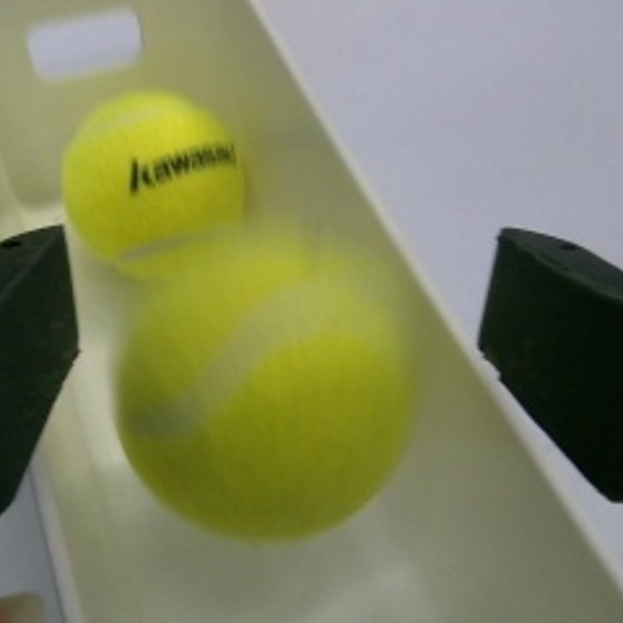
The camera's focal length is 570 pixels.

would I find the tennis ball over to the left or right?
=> left
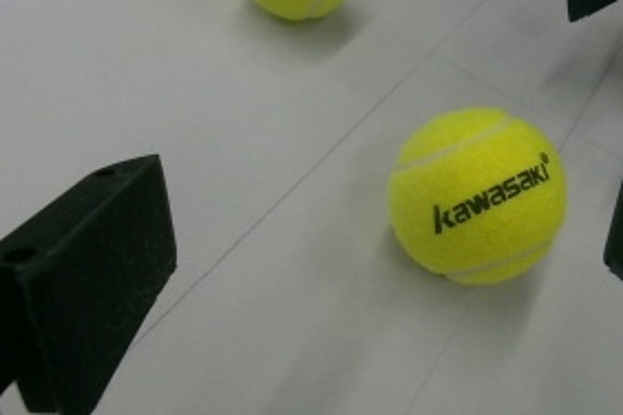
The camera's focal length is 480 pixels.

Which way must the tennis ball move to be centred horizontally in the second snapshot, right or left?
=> left
